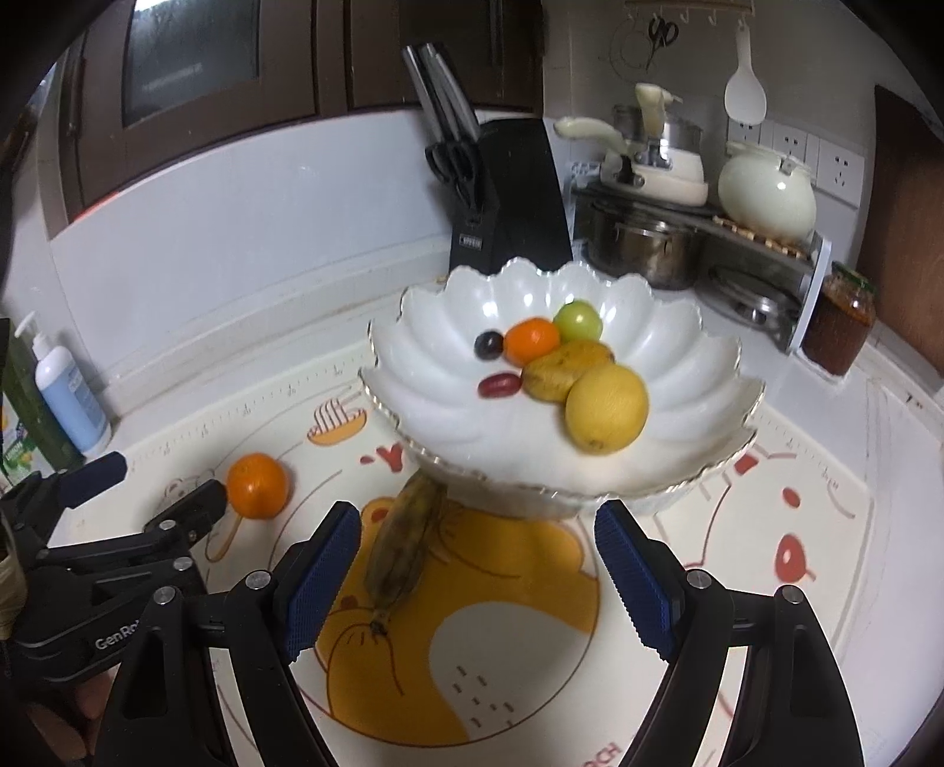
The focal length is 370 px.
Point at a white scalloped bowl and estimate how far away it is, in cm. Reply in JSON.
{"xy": [506, 456], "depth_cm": 24.0}
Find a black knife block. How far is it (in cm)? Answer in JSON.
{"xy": [523, 219], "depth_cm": 39.5}
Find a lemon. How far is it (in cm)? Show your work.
Location: (607, 403)
Opposite edges: (592, 367), (620, 449)
Size in the image = √((620 − 592)² + (449 − 367)²) = 87 px
Actual size ≈ 5.3 cm
Distance from the camera = focal length × actual size ÷ size in the image = 370 × 5.3 ÷ 87 = 22.5 cm
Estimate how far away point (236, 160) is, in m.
0.26
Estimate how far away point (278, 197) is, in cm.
31.7
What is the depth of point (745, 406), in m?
0.19
